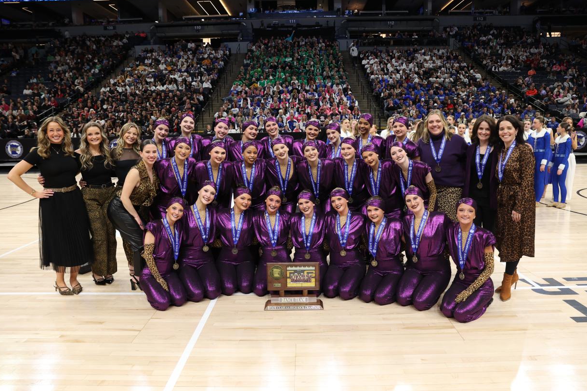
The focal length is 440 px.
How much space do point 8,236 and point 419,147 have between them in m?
6.58

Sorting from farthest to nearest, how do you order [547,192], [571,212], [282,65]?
[282,65] → [547,192] → [571,212]

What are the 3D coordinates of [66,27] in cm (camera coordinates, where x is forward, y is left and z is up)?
(2826, 1459, 1082)

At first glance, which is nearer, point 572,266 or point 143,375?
point 143,375

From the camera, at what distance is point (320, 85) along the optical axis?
58.7 feet

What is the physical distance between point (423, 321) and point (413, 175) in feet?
4.67

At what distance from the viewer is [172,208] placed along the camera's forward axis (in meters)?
4.13

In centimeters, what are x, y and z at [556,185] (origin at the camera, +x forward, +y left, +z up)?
(855, -510, 20)

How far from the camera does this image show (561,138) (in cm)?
835

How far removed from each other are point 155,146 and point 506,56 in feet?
71.5

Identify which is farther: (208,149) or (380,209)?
(208,149)

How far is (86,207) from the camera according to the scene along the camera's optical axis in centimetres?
457

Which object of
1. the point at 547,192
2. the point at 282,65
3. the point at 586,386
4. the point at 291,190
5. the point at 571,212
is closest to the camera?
the point at 586,386

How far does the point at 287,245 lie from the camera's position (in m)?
4.65

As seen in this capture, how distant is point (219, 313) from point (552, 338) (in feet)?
9.24

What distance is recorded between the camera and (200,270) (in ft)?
14.7

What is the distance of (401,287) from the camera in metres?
4.15

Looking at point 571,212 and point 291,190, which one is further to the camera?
point 571,212

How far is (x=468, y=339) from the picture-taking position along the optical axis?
3555 mm

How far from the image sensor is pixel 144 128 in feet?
51.4

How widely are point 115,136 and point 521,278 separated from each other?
13781mm

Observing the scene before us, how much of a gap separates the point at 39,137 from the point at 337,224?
9.78 feet

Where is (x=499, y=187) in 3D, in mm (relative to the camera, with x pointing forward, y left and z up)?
(4207, -1969, 78)
